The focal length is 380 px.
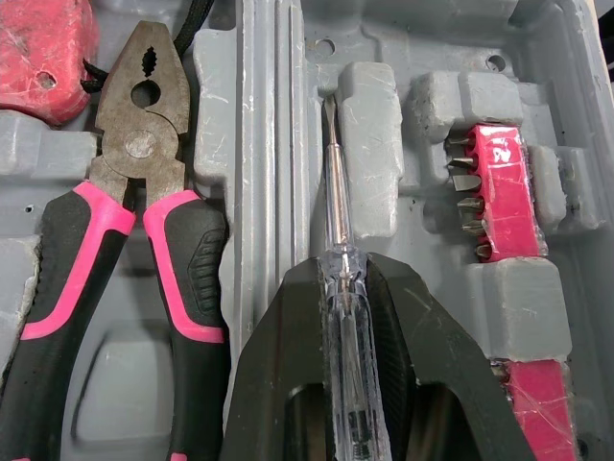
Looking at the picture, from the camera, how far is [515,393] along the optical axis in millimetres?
107

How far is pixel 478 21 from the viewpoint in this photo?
0.144 meters

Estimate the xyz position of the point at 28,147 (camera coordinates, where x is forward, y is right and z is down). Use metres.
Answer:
(0.109, -0.082, -0.025)

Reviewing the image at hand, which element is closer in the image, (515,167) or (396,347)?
(396,347)

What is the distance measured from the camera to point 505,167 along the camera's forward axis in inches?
4.90

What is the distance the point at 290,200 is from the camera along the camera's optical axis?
114 mm

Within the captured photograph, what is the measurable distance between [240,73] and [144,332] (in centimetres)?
8.5

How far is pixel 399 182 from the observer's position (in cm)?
13.0

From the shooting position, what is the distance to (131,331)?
0.356 feet

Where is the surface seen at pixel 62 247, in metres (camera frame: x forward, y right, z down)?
(0.101, -0.066, 0.004)

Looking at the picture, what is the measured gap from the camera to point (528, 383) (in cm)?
10.8

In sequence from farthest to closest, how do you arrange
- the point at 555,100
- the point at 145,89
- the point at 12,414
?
1. the point at 555,100
2. the point at 145,89
3. the point at 12,414

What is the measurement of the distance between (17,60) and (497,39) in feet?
0.551

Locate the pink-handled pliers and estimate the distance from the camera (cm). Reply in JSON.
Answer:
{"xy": [165, 177], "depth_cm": 11.1}

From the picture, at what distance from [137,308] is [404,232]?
8.9 centimetres

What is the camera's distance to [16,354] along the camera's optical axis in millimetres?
95

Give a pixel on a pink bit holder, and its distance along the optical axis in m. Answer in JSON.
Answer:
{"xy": [498, 183], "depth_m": 0.123}

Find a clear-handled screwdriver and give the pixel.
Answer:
(344, 318)

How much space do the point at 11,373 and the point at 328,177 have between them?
100mm
